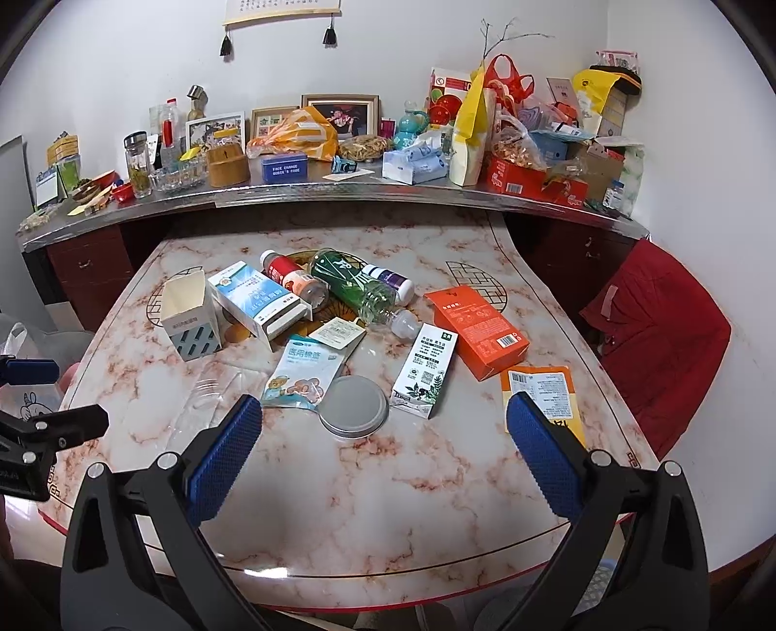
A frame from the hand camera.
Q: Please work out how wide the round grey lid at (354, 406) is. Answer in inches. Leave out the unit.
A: 3.2
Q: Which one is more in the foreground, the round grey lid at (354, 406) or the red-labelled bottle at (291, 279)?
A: round grey lid
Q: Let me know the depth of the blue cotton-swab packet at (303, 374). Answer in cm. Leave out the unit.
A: 37.8
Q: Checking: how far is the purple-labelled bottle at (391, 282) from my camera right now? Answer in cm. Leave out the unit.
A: 49.0
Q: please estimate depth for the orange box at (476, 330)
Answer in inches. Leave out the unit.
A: 16.6
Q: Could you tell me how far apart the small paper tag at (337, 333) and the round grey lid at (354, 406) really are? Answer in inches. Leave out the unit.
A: 4.8
